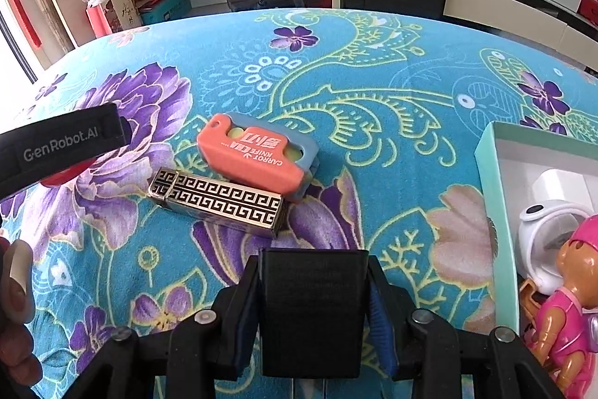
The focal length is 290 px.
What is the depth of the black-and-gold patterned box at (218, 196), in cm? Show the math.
Physical span ~ 2.1 cm
Edges: (212, 220), (222, 181)
Span in pixels = sqrt((222 - 212)**2 + (220 - 181)**2) = 40 px
Distance from the camera = focal length * physical span / span in pixels = 290 * 2.1 / 40 = 15.2 cm
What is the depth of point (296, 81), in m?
0.20
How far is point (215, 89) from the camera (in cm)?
20.5
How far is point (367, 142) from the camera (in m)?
0.17
